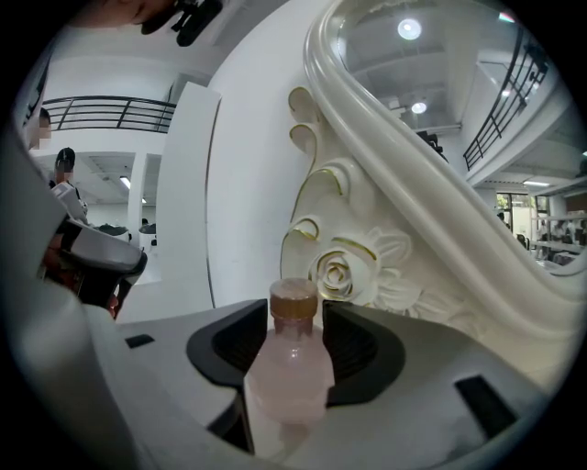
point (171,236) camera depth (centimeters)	53
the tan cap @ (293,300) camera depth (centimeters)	8
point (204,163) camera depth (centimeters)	64
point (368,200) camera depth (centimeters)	10
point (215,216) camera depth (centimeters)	60
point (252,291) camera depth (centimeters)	47
